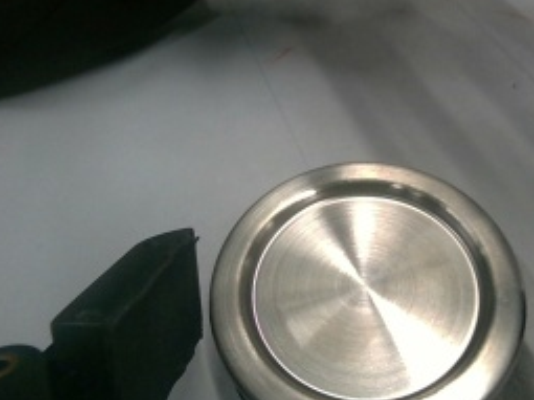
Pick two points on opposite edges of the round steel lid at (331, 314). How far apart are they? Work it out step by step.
Actual span ~ 6.8 cm
Edges: (212, 314), (522, 314)
Span in pixels = 522 - 212 = 310 px
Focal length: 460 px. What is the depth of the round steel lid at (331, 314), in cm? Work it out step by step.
Depth = focal length * actual span / span in pixels = 460 * 6.8 / 310 = 10.1 cm
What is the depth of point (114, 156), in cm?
15.7
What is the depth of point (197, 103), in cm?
17.0
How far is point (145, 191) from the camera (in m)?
0.147
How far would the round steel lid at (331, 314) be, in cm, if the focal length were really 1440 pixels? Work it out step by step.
Depth = focal length * actual span / span in pixels = 1440 * 6.8 / 310 = 31.6 cm
